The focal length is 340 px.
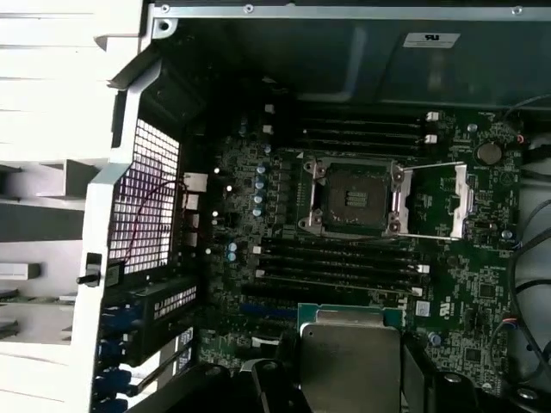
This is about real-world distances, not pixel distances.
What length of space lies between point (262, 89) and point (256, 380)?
0.251 m

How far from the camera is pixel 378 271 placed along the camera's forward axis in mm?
296

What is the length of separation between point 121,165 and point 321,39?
0.472 feet

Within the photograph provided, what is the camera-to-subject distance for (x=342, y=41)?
0.697 feet

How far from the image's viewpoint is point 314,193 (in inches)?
12.00

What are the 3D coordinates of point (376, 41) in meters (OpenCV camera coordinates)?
(0.063, -0.106, 0.209)

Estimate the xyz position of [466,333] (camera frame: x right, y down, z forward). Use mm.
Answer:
(161, 101, 282)

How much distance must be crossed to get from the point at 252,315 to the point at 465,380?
0.683ft

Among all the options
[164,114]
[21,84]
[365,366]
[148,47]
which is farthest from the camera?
[21,84]

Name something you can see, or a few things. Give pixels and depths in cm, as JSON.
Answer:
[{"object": "cpu", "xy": [350, 362], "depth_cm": 14.1}, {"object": "green motherboard", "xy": [482, 293], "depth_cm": 28.3}]

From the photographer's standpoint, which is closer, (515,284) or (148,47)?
(148,47)

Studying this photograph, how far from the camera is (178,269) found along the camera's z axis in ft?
0.967

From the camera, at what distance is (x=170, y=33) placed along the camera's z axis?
0.615 ft

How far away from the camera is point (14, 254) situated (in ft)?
1.121

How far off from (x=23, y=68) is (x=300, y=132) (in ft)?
1.026

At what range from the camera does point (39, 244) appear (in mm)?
338

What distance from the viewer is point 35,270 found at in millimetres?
336

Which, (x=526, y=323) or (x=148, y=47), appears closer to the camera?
(x=148, y=47)
